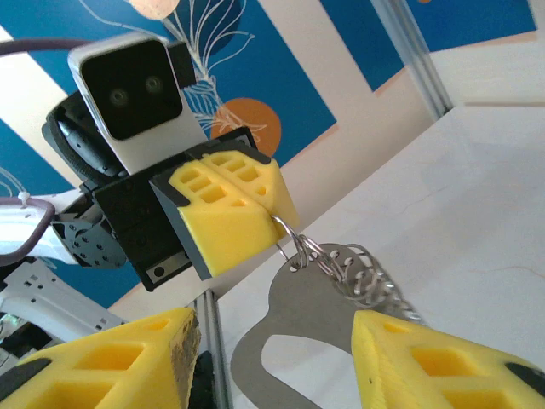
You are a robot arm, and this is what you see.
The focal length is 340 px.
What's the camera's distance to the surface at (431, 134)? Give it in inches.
29.0 in
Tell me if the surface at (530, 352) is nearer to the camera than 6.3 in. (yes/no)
no
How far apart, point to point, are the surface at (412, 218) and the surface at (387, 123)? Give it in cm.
33.5 cm
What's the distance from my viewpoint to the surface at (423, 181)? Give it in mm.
623 mm
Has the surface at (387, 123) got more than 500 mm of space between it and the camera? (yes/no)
yes
